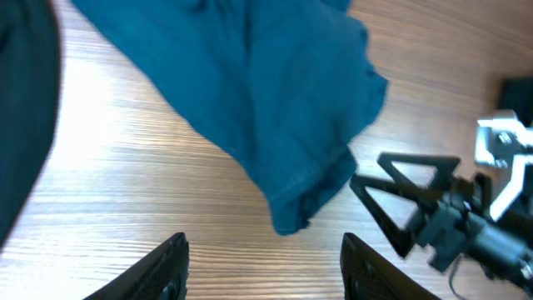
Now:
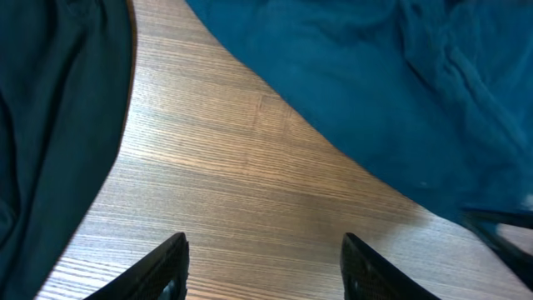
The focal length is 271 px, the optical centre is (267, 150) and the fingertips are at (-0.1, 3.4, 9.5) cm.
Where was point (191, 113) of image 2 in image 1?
[122, 97]
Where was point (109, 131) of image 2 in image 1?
[43, 118]
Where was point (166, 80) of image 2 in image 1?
[95, 69]
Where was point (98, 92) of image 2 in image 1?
[28, 83]
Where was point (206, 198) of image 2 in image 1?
[143, 170]
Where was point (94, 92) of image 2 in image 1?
[23, 83]
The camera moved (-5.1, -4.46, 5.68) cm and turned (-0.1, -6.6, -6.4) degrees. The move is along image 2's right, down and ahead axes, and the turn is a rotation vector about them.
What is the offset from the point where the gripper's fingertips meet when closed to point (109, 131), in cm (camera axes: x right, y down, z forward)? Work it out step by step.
Match in image 1: (43, 118)
Lens distortion: small
Corrected for the turn = (43, 118) rotated by (0.1, 6.6, 6.4) degrees = (95, 99)
Disparity in y = 99 - 131 = -32 px
Pixels from centre = 99 - 150 = -51 px
Depth = (focal length × move down - pixels from centre × move ahead) / disparity = (271 × (-4.46) - (-51) × 5.68) / (-32) = (-1208.66 - (-289.68)) / (-32) = -918.98 / (-32) = 28.7 cm
Right of the camera = (x - centre x) × depth / focal length = (109 - 267) × 28.7 / 271 = -16.7 cm
Down from the camera = (y - centre y) × depth / focal length = (131 - 150) × 28.7 / 271 = -2.0 cm
From the fingertips = (right, down, depth) - fingertips = (-16.7, -2.0, 28.7) - (-0.1, 3.4, 9.5) = (-16.6, -5.4, 19.2) cm
Between the fingers? no
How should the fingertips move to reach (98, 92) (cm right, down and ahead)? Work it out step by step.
Match in image 1: (28, 83)
Lens distortion: small
Corrected for the turn = (28, 83) rotated by (0.1, 6.6, 6.4) degrees = (86, 66)
Disparity in y = 66 - 92 = -26 px
Pixels from centre = 66 - 150 = -84 px
Depth = (focal length × move down - pixels from centre × move ahead) / disparity = (271 × (-4.46) - (-84) × 5.68) / (-26) = (-1208.66 - (-477.12)) / (-26) = -731.54 / (-26) = 28.1 cm
Right of the camera ≈ -17.6 cm
Down from the camera ≈ -6.2 cm
From the fingertips = (right, down, depth) - fingertips = (-17.6, -6.2, 28.1) - (-0.1, 3.4, 9.5) = (-17.5, -9.6, 18.6) cm
Between the fingers? no
